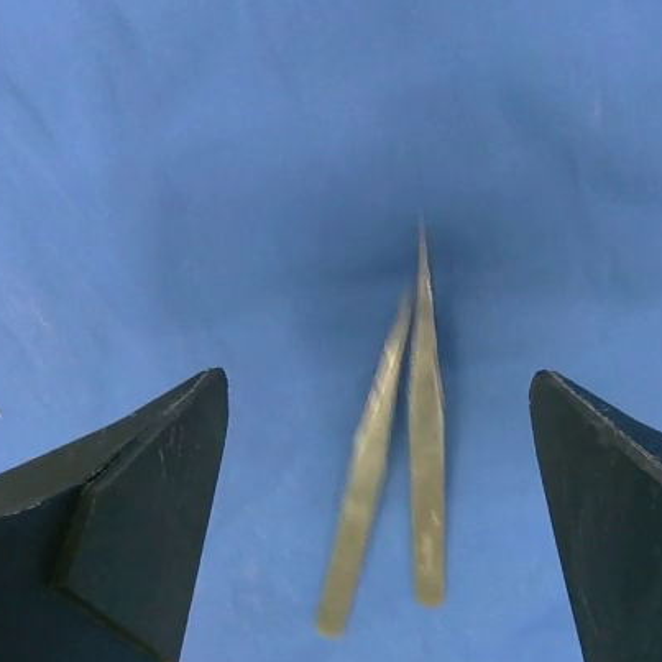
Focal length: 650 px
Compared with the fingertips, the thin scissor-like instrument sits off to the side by 0.01 meters to the right.
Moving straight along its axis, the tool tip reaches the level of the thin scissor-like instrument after 0.03 meters.
